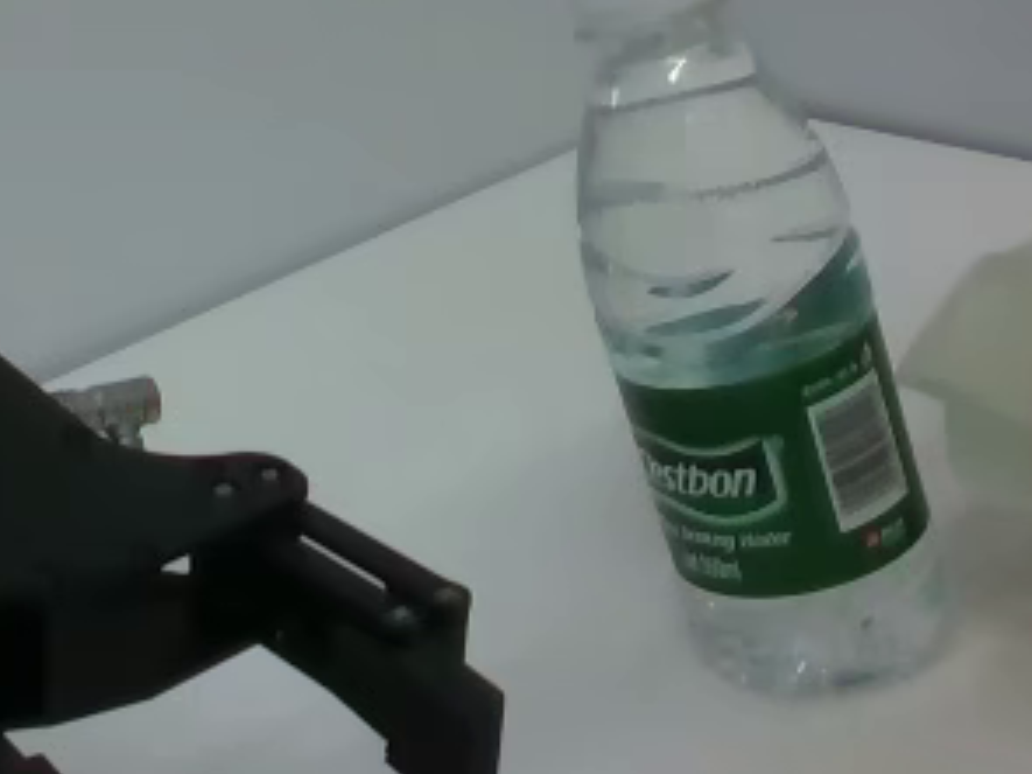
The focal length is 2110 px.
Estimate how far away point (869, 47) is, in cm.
82.3
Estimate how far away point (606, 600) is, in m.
0.565
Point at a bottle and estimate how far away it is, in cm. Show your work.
Pixel: (729, 292)
Opposite edges: (607, 343), (866, 268)
Apparent size = sqrt((866 - 607)^2 + (343 - 268)^2) = 270 px
Actual size ≈ 5.8 cm
Distance from the camera = focal length * actual size / apparent size = 2110 * 5.8 / 270 = 45.3 cm
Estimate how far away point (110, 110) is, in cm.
87.5
